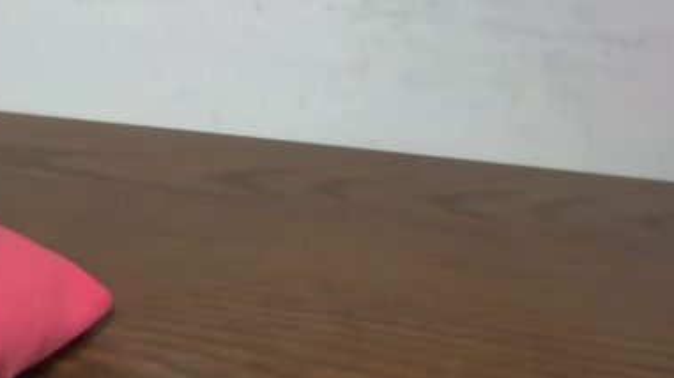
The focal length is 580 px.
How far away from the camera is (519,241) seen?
1.680 feet

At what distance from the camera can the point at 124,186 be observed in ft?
1.589

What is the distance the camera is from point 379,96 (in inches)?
23.80

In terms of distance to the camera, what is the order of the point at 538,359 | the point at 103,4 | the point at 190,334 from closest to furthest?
the point at 190,334 → the point at 538,359 → the point at 103,4

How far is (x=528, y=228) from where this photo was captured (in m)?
0.535

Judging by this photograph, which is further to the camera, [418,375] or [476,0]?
[476,0]

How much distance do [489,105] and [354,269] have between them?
272 millimetres

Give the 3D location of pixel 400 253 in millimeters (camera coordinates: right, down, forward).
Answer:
(49, 52, 464)

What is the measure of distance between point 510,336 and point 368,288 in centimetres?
9.8

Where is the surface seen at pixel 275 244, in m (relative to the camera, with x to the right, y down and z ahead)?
(-0.049, 0.044, 0.445)

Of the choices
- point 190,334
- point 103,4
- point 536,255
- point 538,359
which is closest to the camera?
point 190,334

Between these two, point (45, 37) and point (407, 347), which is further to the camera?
point (45, 37)

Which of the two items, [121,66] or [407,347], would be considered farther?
[121,66]

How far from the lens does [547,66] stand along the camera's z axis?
602 mm

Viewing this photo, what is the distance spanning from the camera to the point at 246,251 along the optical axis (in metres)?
0.428

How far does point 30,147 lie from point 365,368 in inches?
15.20

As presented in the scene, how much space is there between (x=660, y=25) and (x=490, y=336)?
37.8 cm

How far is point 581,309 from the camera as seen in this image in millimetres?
436

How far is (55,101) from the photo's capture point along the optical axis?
58.3 cm

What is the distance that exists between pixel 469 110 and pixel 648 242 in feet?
0.669

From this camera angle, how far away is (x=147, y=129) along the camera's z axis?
598 mm

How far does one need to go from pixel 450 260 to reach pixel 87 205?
0.295m

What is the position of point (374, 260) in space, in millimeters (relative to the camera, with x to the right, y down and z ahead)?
(27, 56, 447)
